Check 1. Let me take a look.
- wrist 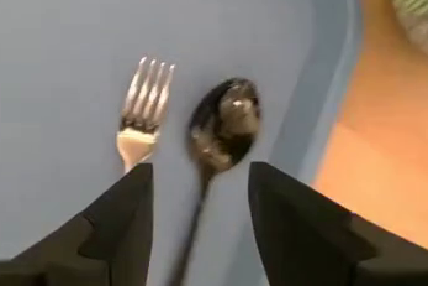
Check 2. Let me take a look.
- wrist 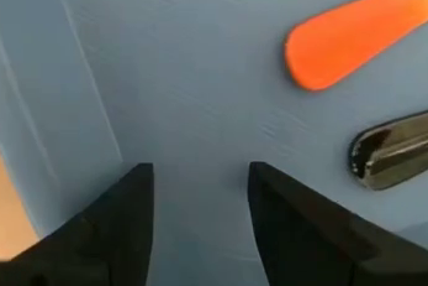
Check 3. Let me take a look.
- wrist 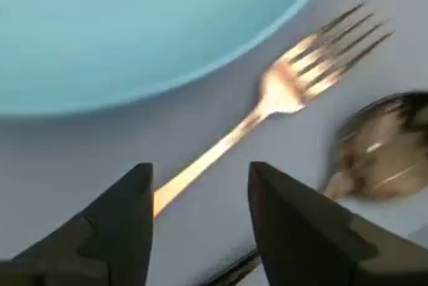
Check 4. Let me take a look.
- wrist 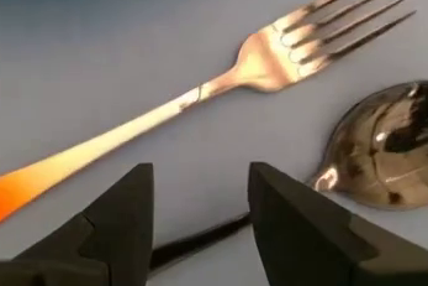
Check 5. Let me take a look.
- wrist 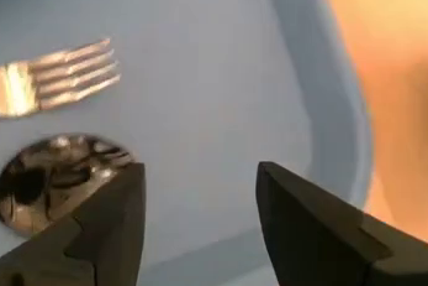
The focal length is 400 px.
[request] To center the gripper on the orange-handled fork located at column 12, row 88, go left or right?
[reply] Left
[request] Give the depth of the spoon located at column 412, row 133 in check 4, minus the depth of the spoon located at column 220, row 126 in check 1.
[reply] -0.08 meters
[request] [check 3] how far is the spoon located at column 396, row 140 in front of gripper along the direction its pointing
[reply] 0.05 meters
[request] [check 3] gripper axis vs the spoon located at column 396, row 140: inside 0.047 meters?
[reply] Nope
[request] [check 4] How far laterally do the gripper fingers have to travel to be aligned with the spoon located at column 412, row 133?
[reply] 0.07 meters to the right
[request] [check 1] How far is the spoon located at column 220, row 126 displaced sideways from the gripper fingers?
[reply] 0.02 meters to the right
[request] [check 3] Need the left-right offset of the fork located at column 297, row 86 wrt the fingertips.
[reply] 0.04 meters to the right
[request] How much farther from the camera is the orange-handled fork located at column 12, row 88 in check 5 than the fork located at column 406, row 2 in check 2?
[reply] 0.06 meters
